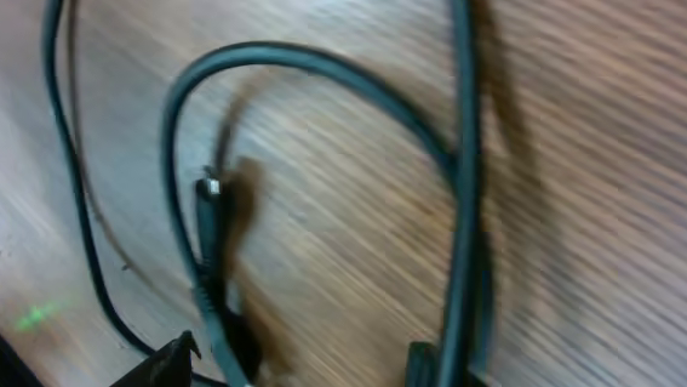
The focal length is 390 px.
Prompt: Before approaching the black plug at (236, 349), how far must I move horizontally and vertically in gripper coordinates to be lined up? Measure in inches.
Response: left by 1.1 in / down by 1.7 in

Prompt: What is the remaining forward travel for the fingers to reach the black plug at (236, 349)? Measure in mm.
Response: 49 mm

